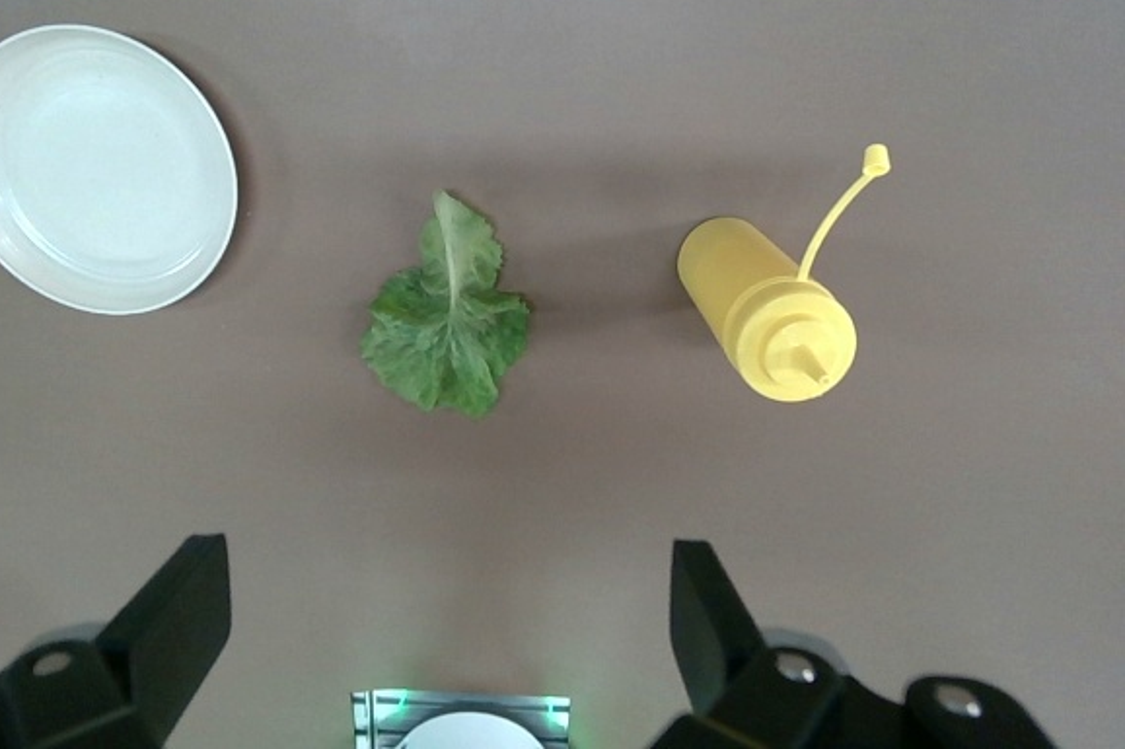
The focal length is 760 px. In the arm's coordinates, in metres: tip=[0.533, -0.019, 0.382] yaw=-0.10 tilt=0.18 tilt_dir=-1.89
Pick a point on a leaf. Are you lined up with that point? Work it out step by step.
Leaf: pixel (444, 339)
Spot straight below the gripper: (506, 212)
Gap right in the image ≈ -0.046 m
Gap up in the image ≈ -0.091 m
Image right, in the arm's axes = (cos(yaw), sin(yaw)) = (cos(-0.10), sin(-0.10)) = (0.995, -0.100)
Image up, in the arm's axes = (-sin(yaw), cos(yaw)) = (0.100, 0.995)
Move = gap right · image right + gap up · image up = -0.046 · (0.995, -0.100) + (-0.091) · (0.100, 0.995) = (-0.055, -0.086) m
Goal = tip + move = (0.533, -0.019) + (-0.055, -0.086) = (0.478, -0.105) m
Distance to move = √((-0.055)² + (-0.086)²) = 0.102 m
Lined up (within 0.02 m)? 0.102 ≥ 0.02, so no
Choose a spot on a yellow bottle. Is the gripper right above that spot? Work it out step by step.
Yellow bottle: pixel (785, 331)
Spot straight below the gripper: (506, 212)
Gap right in the image ≈ 0.143 m
Gap up in the image ≈ -0.028 m
Image right, in the arm's axes = (cos(yaw), sin(yaw)) = (cos(-0.10), sin(-0.10)) = (0.995, -0.100)
Image up, in the arm's axes = (-sin(yaw), cos(yaw)) = (0.100, 0.995)
Move = gap right · image right + gap up · image up = 0.143 · (0.995, -0.100) + (-0.028) · (0.100, 0.995) = (0.139, -0.042) m
Goal = tip + move = (0.533, -0.019) + (0.139, -0.042) = (0.672, -0.061) m
Distance to move = √(0.139² + (-0.042)²) = 0.145 m
Lined up (within 0.02 m)? 0.145 ≥ 0.02, so no
